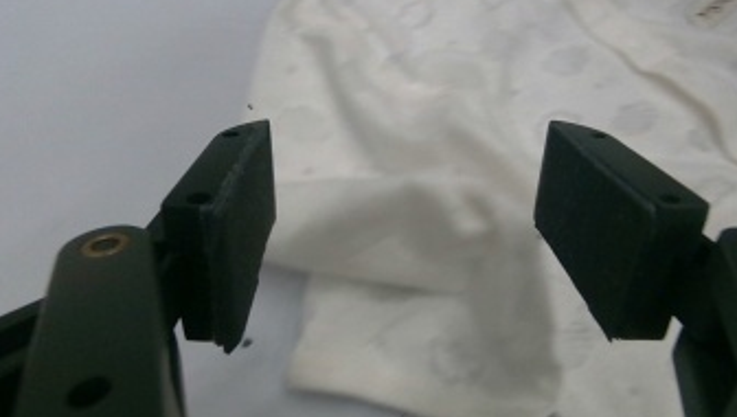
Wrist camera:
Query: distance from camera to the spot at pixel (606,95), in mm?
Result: Around 192 mm.
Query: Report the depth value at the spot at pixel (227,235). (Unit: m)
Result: Roughly 0.081 m from the viewpoint.
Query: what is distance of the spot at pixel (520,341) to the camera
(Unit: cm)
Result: It's 15.9 cm away.
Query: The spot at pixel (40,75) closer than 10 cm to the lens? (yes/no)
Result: no
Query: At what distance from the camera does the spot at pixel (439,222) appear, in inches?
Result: Looks like 6.2 in.
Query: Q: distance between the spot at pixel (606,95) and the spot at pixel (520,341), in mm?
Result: ~107 mm
